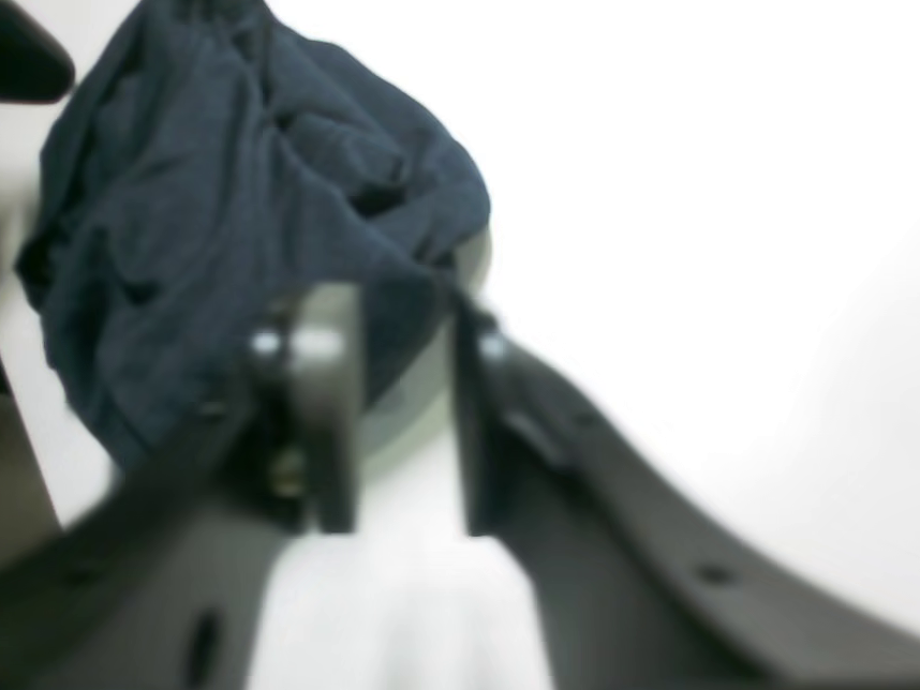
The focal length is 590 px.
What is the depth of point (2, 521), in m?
1.37
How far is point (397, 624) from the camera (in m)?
0.20
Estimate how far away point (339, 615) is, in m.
0.21
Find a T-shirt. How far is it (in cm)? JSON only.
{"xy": [227, 204], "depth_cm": 18.0}
